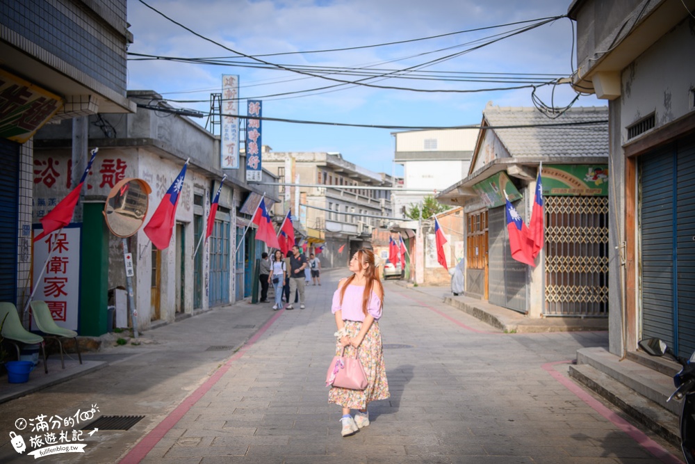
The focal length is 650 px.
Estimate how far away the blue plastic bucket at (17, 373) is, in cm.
794.5
